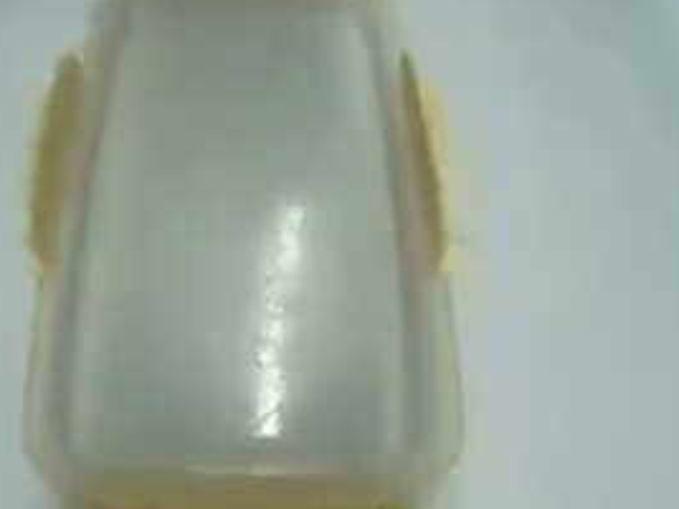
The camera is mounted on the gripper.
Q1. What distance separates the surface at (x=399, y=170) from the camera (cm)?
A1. The depth is 14.5 centimeters.

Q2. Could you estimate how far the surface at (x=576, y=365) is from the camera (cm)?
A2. Close to 14.9 centimeters.

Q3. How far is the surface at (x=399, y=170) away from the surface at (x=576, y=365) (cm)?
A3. ~7.9 centimeters

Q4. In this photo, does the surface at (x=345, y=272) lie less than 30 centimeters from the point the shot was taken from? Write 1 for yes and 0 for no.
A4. 1

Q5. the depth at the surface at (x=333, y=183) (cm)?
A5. 14.0 centimeters.

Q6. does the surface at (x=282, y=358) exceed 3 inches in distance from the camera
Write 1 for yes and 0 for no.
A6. 1

